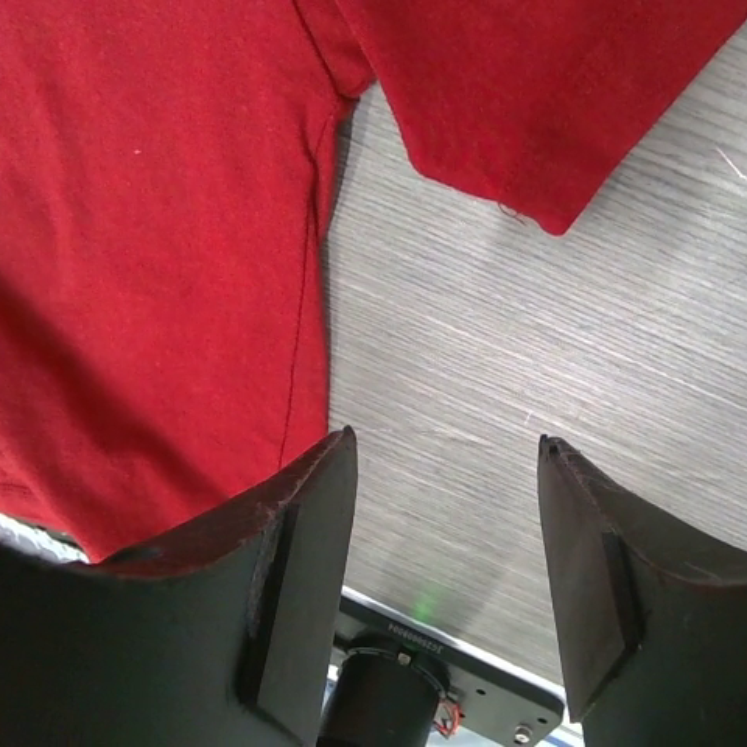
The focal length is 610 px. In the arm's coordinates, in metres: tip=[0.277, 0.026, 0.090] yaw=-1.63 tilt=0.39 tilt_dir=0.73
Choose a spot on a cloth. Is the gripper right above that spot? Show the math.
Cloth: pixel (147, 143)
Going straight down, the gripper lands at: (511, 301)
Offset right in the picture ≈ -0.132 m
Offset up in the picture ≈ 0.045 m
Picture right, in the arm's axes = (cos(yaw), sin(yaw)) = (cos(-1.63), sin(-1.63)) = (-0.059, -0.998)
Picture up, in the arm's axes = (-sin(yaw), cos(yaw)) = (0.998, -0.059)
Move = offset right × picture right + offset up × picture up = -0.132 × (-0.059, -0.998) + 0.045 × (0.998, -0.059) = (0.053, 0.129) m
Goal = tip + move = (0.277, 0.026) + (0.053, 0.129) = (0.330, 0.155) m
Length of the move = √(0.053² + 0.129²) = 0.139 m
Lined up (within 0.02 m)? 0.139 ≥ 0.02, so no
